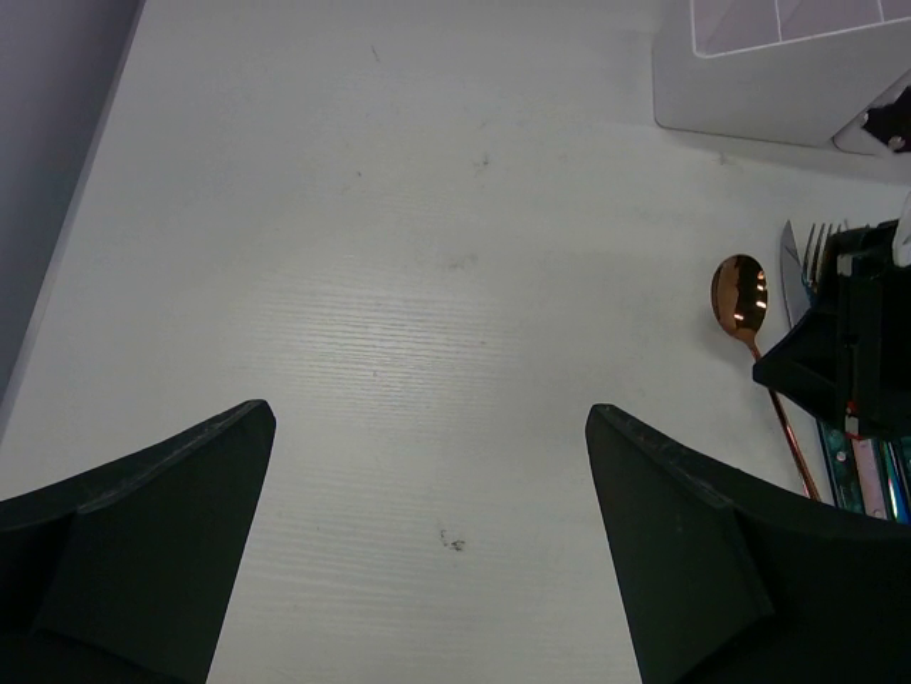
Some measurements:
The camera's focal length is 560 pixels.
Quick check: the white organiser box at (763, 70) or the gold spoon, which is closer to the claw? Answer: gold spoon
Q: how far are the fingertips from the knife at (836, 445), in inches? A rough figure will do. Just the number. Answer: 13
